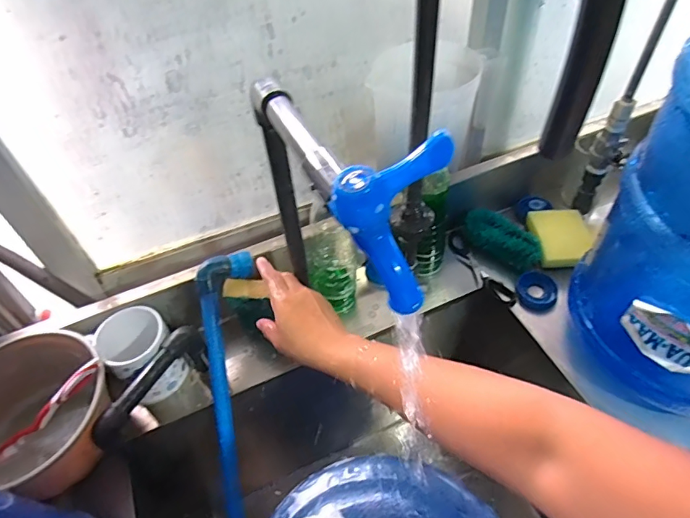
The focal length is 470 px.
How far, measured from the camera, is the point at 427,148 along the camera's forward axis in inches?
9.17

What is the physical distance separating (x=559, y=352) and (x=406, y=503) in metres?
0.315

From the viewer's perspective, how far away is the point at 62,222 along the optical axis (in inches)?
24.37

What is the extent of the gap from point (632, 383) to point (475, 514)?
0.260 m

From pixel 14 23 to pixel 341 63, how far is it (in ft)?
1.173

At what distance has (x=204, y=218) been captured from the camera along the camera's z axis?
706 millimetres

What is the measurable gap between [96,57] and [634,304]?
24.39 inches

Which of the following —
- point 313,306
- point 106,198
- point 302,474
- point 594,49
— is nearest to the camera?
point 594,49

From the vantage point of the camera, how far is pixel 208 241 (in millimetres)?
739

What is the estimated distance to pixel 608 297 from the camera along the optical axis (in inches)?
20.20

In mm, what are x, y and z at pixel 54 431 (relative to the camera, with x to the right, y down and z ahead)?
(-336, 200, 548)

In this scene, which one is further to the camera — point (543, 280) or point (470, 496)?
point (543, 280)

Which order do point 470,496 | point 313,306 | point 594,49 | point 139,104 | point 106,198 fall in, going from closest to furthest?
point 594,49, point 470,496, point 313,306, point 139,104, point 106,198

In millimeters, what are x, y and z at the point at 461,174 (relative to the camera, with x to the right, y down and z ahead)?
(176, -128, 706)

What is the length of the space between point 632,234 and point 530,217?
26.0 centimetres

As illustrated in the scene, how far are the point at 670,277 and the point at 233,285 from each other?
46.2 cm

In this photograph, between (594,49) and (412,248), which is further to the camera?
(412,248)

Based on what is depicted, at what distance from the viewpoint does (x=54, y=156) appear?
56.2cm

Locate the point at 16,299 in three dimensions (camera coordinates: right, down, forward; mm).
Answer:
(-462, 57, 667)

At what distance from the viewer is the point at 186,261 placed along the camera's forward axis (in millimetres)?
747

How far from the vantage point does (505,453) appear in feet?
1.133

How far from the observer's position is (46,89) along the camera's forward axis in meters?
0.513
